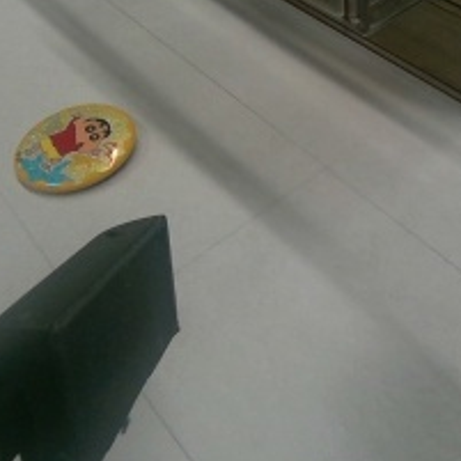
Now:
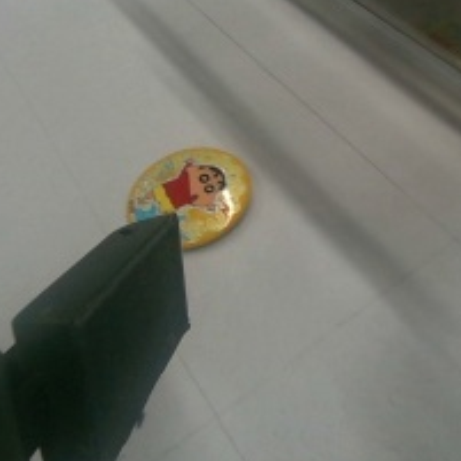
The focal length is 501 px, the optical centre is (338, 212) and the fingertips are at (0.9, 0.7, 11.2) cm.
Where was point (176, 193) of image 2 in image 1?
[62, 142]
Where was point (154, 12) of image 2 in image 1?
out of view
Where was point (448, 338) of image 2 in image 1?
[317, 248]
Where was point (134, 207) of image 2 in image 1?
[21, 158]
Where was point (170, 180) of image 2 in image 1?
[58, 132]
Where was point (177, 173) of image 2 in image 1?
[64, 125]
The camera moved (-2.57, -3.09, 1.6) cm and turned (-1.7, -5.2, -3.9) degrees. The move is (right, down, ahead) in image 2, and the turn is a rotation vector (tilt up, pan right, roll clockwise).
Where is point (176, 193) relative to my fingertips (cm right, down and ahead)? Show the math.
In image 1: (62, 142)
Lens distortion: small
With the camera's turn undone = (62, 142) rotated by (1.7, 5.2, 3.9) degrees = (123, 114)
Disparity in y = 114 - 193 = -79 px
Pixels from centre = 114 - 212 = -98 px
Depth = (focal length * move down - pixels from centre * move ahead) / disparity = (501 * (-3.09) - (-98) * 1.6) / (-79) = (-1548.09 - (-156.8)) / (-79) = -1391.29 / (-79) = 17.6 cm
Right of the camera = (x - centre x) * depth / focal length = (176 - 338) * 17.6 / 501 = -5.7 cm
Down from the camera = (y - centre y) * depth / focal length = (193 - 212) * 17.6 / 501 = -0.7 cm
Offset = (right, down, depth) - fingertips = (-5.7, -0.7, 17.6) - (0.9, 0.7, 11.2) = (-6.6, -1.4, 6.4) cm
Would closing now pinch that exact spot? no
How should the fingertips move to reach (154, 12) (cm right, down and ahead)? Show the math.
In image 1: out of view, so can't triangulate
Estimated depth: about 25.2 cm
Right of the camera = (x - centre x) * depth / focal length = (154 - 338) * 25.2 / 501 = -9.3 cm
Down from the camera = (y - centre y) * depth / focal length = (12 - 212) * 25.2 / 501 = -10.1 cm
Offset = (right, down, depth) - fingertips = (-9.3, -10.1, 25.2) - (0.9, 0.7, 11.2) = (-10.2, -10.8, 14.0) cm
Would closing now pinch that exact spot? no
